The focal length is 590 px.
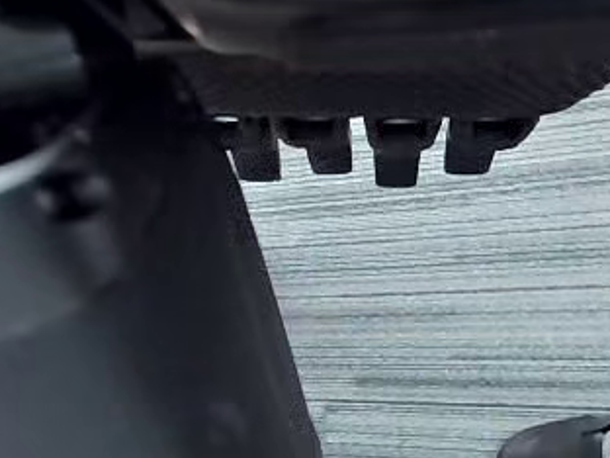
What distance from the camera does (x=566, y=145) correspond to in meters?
0.603

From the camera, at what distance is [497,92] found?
0.075 m

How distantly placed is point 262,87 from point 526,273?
1.864 feet

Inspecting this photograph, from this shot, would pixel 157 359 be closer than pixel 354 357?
Yes

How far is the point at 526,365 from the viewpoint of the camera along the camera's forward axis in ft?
1.844

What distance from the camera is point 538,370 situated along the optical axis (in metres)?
0.556

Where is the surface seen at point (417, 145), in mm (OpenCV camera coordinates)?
(22, -16, 113)

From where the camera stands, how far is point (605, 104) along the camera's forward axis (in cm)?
59.6

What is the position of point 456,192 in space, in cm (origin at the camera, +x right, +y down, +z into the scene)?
(16.8, -4.1, 64.2)

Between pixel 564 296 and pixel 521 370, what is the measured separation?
0.086m

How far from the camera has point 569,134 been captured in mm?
604

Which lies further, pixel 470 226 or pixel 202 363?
pixel 470 226

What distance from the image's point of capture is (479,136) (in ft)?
0.357

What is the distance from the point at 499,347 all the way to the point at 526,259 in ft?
0.311

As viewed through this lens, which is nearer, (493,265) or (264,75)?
(264,75)

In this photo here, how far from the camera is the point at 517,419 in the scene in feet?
1.816

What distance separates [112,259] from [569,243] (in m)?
0.596

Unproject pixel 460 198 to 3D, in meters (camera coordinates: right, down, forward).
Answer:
(0.172, -0.034, 0.638)

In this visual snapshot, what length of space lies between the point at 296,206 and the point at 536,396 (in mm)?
349

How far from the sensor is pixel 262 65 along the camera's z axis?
0.210ft

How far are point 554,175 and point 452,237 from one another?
0.124 metres
